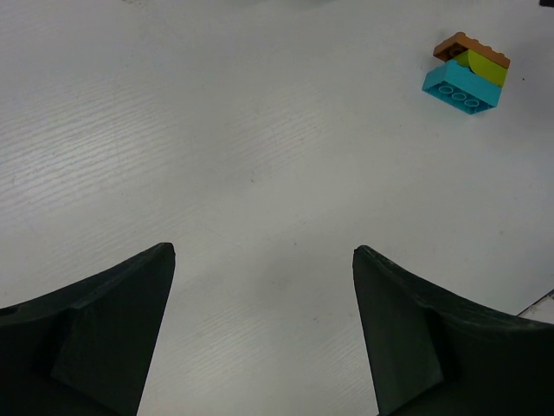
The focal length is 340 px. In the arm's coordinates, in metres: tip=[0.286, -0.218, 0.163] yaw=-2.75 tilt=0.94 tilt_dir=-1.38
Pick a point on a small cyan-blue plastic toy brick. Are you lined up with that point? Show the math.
Small cyan-blue plastic toy brick: at (451, 82)
Where the gripper would land if lowered vertically: (221, 236)
Error right in the picture ≈ 0.202 m
Error up in the picture ≈ 0.141 m
Picture right, in the arm's axes = (cos(yaw), sin(yaw)) = (cos(-2.75), sin(-2.75)) = (-0.924, -0.382)
Picture up, in the arm's axes = (-sin(yaw), cos(yaw)) = (0.382, -0.924)
Move = error right × picture right + error up × picture up = 0.202 × (-0.924, -0.382) + 0.141 × (0.382, -0.924) = (-0.133, -0.207) m
New position = tip + move = (0.286, -0.218) + (-0.133, -0.207) = (0.153, -0.425) m
Distance to move = √((-0.133)² + (-0.207)²) = 0.246 m
Lined up (within 0.02 m)? 0.246 ≥ 0.02, so no
